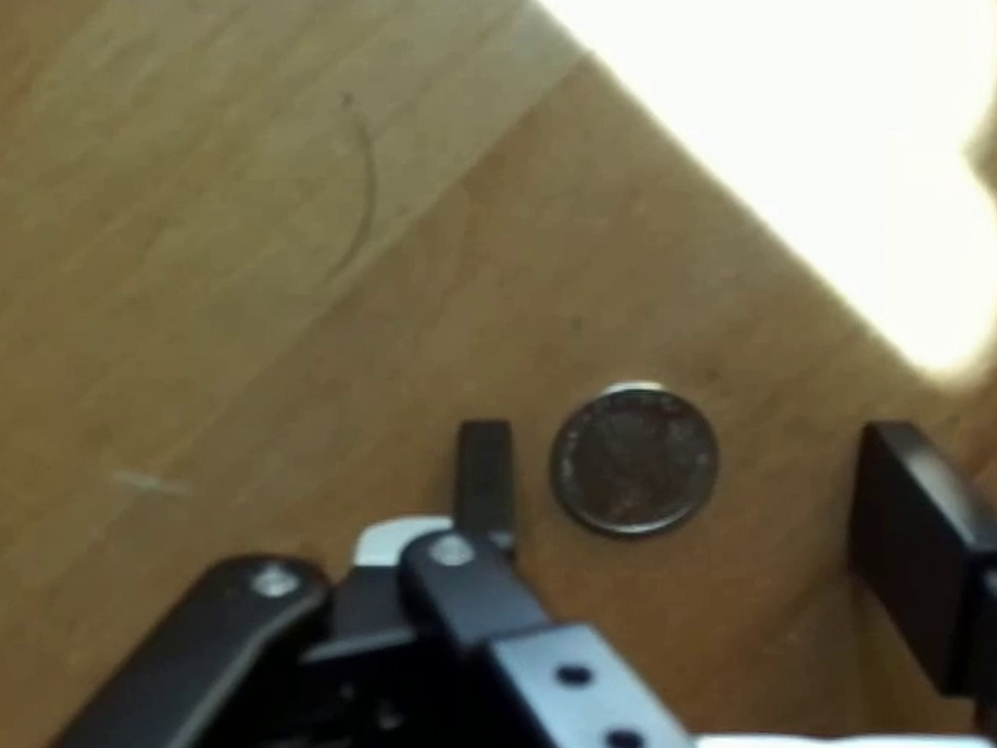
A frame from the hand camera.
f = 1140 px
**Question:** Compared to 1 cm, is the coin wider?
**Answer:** yes

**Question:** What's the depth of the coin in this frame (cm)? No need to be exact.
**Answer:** 17

